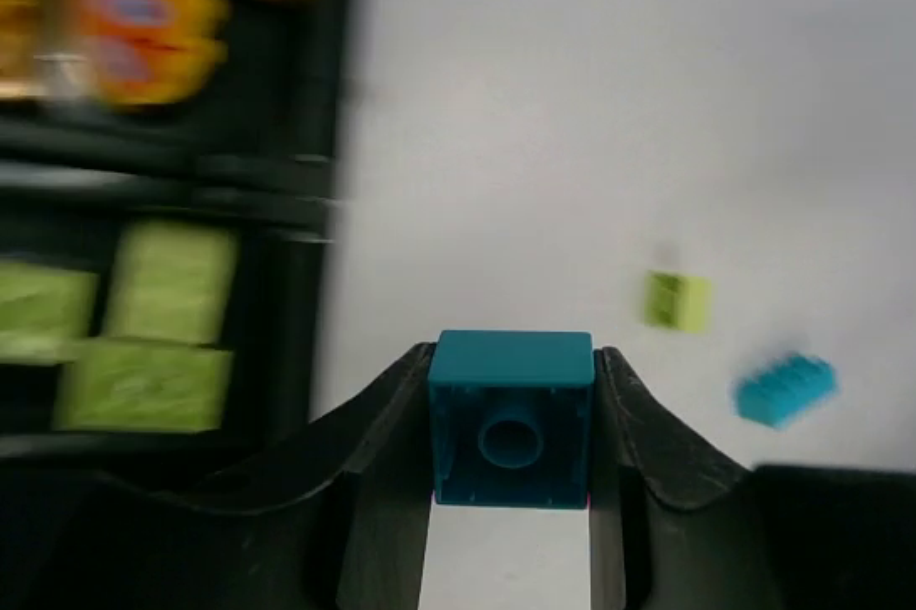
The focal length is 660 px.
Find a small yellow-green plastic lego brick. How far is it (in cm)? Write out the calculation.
Pixel: (46, 302)
Opposite edges: (43, 364), (48, 267)
Size in pixels = sqrt((48 - 43)^2 + (364 - 267)^2) = 97 px
Physical size ≈ 3.5 cm
Distance = focal length * physical size / size in pixels = 660 * 3.5 / 97 = 23.8 cm
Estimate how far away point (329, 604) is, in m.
0.070
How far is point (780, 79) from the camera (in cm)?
43.1
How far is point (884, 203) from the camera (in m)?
0.503
